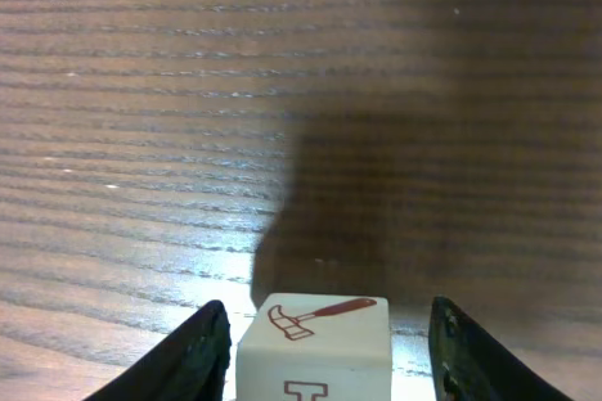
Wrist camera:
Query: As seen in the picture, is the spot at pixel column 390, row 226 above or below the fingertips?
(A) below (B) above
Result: B
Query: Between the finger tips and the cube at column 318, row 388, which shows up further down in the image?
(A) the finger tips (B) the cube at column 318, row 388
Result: B
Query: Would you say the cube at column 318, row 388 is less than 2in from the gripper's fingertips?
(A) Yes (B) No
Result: A
